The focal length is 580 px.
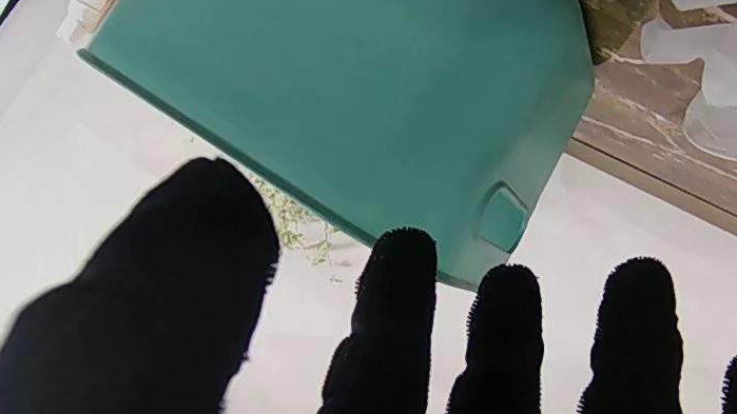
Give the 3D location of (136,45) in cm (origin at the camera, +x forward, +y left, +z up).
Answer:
(30.4, 11.1, 7.7)

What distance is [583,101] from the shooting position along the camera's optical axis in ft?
1.078

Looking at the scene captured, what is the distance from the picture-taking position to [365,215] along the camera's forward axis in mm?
235

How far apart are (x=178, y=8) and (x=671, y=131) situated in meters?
0.292

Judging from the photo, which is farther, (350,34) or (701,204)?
(701,204)

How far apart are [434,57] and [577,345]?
1.268 feet

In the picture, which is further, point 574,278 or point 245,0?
point 574,278

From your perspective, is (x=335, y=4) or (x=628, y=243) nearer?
(x=335, y=4)

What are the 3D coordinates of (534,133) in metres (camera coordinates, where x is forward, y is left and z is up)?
(0.276, -0.081, 0.036)

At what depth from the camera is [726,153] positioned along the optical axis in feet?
0.948

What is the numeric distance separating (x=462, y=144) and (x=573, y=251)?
36.4 centimetres

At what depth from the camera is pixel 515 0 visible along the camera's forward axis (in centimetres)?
24.4

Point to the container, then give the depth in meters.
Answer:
(349, 58), 0.257 meters

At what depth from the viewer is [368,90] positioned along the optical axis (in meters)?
0.250

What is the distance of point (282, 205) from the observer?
0.744 m

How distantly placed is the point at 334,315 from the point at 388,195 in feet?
1.481

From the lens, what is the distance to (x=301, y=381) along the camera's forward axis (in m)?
0.660

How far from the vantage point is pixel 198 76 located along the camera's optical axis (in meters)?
0.282
